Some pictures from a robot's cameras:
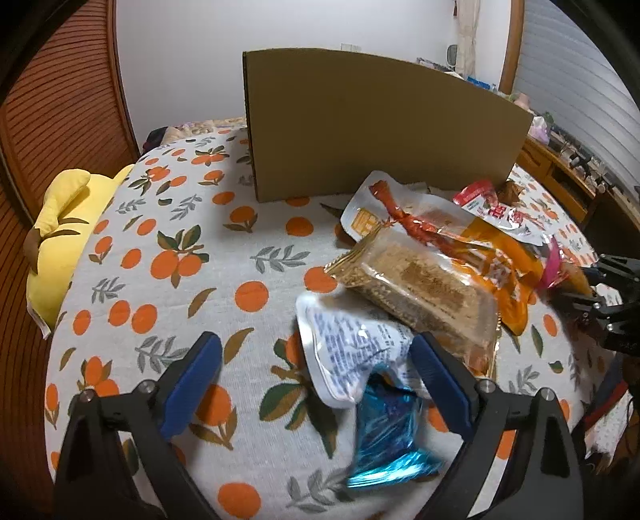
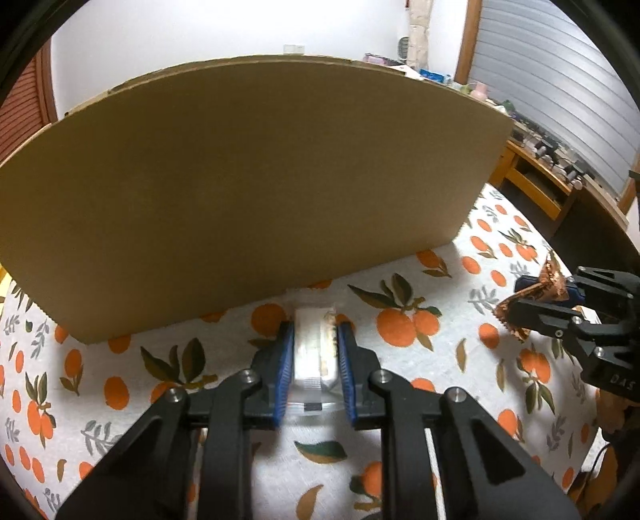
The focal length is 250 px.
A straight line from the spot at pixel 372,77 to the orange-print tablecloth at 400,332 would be 13.2 cm long.
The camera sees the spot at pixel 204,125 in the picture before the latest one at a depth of 101.6 cm.
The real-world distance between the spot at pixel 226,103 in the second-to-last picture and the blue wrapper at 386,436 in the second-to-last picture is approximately 219.2 cm.
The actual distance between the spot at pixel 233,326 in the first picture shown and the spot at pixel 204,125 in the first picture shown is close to 128.1 cm.
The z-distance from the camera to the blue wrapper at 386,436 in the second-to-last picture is 8.2 cm.
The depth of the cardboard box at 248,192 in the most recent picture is 8.3 cm.
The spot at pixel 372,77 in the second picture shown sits 6.2 cm from the camera.
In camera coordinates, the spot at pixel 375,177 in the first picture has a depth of 18.2 cm.
